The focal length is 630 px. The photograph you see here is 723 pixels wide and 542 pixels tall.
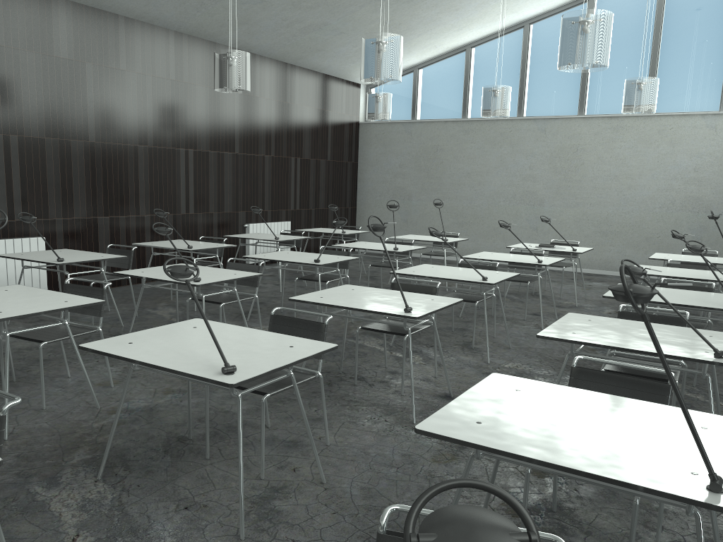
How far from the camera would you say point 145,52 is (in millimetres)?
7812

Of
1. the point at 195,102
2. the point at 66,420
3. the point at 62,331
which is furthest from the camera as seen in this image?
the point at 195,102

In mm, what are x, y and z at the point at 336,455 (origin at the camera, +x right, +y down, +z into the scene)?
(-129, 948, 3215)

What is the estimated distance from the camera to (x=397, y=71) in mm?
5311

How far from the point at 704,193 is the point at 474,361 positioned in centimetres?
636

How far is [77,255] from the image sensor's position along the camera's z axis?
5651mm

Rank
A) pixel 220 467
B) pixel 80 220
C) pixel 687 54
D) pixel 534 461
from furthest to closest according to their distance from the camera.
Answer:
pixel 687 54 > pixel 80 220 > pixel 220 467 > pixel 534 461

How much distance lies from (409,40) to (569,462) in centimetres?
974

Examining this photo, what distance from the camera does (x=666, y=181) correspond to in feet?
31.5

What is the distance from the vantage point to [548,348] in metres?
5.41

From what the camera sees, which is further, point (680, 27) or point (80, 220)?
point (680, 27)

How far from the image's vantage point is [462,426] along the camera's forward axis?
1.93 meters

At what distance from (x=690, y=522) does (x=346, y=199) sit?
9.90 m

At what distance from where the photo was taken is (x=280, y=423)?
3601 millimetres

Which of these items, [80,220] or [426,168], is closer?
[80,220]

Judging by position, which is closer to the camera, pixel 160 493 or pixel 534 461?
pixel 534 461

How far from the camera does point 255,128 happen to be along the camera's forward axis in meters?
9.68

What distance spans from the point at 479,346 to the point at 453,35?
7.00 meters

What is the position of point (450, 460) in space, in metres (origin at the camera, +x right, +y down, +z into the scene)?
(0.45, 0.97, 3.20)

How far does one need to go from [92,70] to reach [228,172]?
2485 mm

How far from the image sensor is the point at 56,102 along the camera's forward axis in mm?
6860

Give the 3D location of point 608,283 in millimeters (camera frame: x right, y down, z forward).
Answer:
(3652, 183, 9266)

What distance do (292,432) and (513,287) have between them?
576 centimetres
